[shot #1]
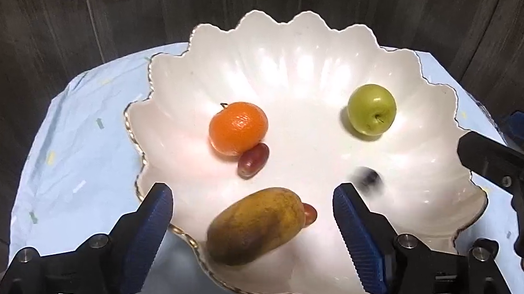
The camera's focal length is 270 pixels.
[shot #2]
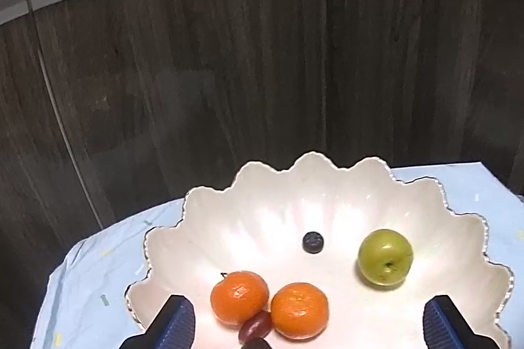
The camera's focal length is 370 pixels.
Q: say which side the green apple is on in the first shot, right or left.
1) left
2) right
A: 2) right
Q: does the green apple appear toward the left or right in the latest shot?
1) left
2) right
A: 2) right
